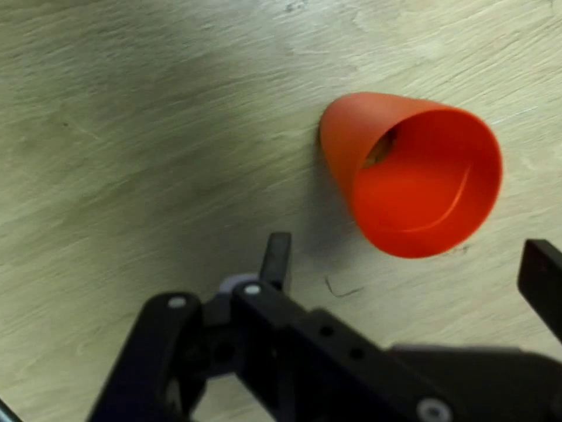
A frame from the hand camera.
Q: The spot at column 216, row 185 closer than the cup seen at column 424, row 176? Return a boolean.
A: false
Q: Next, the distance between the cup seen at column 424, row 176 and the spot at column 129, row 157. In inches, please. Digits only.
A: 8.1
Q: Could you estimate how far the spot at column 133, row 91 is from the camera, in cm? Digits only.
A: 29.9
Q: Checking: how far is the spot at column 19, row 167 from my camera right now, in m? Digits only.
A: 0.308
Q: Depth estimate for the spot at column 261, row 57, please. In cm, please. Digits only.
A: 30.1
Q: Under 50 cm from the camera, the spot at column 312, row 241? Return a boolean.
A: true
